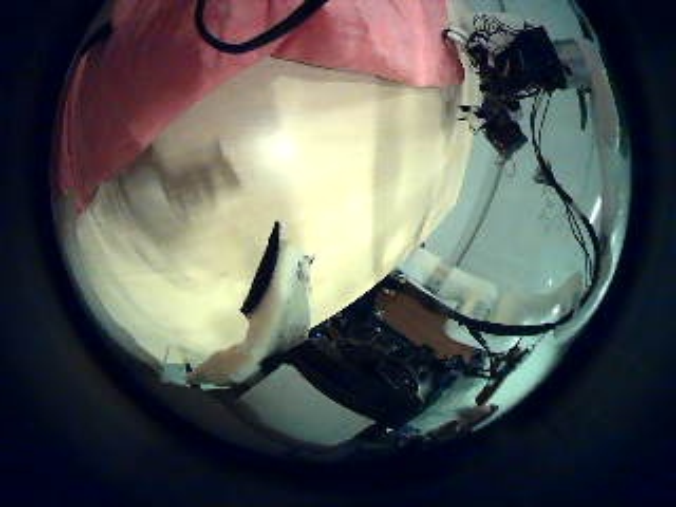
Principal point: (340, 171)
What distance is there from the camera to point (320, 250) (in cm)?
15.9

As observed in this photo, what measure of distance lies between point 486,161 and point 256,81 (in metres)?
1.161

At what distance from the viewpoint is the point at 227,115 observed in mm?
79

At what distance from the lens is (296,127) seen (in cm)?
10.8

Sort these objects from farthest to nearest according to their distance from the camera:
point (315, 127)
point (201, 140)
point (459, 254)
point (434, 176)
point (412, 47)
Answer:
point (459, 254) > point (434, 176) > point (412, 47) > point (315, 127) > point (201, 140)

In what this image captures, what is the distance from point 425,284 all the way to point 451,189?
29.1cm

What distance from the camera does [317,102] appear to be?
0.112 meters

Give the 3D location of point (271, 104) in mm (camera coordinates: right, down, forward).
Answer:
(-44, -43, 93)

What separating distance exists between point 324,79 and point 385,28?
7.8 cm

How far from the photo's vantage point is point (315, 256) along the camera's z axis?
0.159 metres

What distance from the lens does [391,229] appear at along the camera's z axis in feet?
0.811

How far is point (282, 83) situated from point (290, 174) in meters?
0.064

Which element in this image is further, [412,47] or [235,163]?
[412,47]

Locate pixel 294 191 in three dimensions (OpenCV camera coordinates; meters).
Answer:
(-0.036, 0.016, 0.122)

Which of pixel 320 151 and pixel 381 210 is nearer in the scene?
pixel 320 151

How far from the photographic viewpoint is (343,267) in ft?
0.649

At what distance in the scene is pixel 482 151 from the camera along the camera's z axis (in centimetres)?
76.0

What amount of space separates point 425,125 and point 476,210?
3.578 ft

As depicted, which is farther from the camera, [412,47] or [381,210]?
[381,210]

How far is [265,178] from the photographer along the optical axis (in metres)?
0.105

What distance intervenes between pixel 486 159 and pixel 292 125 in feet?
3.705

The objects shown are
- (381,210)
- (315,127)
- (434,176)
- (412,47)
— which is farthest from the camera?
(434,176)

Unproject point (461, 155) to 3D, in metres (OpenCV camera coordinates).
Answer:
(0.373, -0.049, 0.418)
